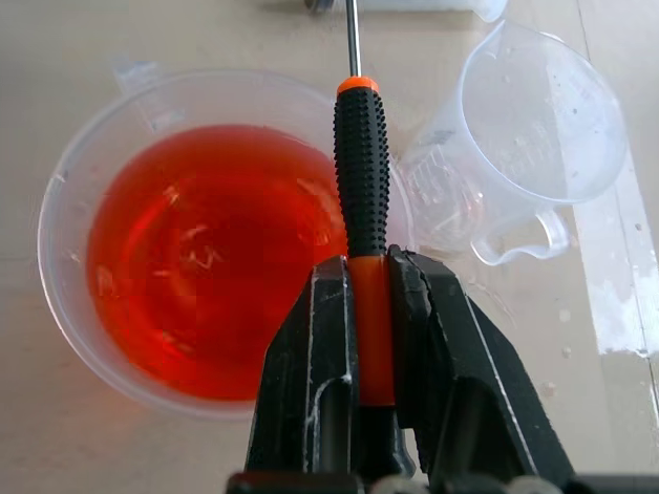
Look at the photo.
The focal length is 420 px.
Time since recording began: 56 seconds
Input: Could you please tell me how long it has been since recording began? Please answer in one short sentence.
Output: It has been 56 seconds since recording began.
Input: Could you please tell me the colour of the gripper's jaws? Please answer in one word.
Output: Black
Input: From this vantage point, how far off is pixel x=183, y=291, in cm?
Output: Approximately 15.2 cm.
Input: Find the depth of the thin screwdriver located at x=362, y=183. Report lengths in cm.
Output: The depth is 9.3 cm.
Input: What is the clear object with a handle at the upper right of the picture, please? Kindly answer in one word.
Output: Jug
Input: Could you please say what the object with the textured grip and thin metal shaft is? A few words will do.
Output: A screwdriver
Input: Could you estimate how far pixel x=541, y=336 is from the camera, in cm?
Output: About 21.3 cm from the camera.
